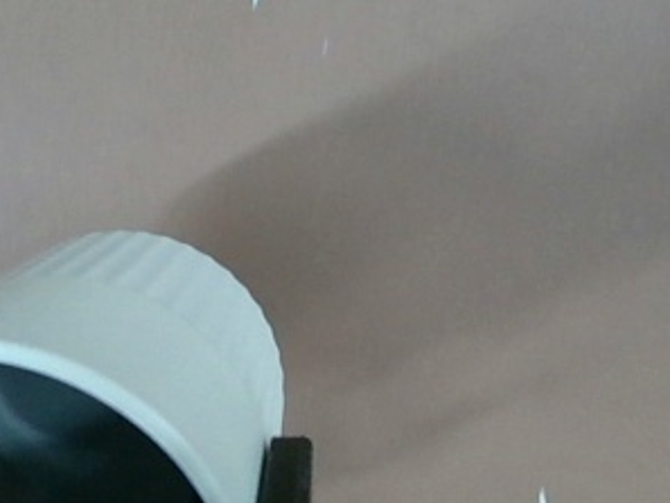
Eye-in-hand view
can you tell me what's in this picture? a white round thing with a ribbed edge and a dark middle sits at the lower left, next to a small black piece, over a plain brownish surface with a soft shadow across it.
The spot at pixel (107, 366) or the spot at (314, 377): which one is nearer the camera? The spot at pixel (107, 366)
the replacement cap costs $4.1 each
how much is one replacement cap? $4.1
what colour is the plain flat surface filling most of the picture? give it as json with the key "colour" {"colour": "brownish beige"}
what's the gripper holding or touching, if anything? can't tell for sure from this view
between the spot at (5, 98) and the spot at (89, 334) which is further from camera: The spot at (5, 98)
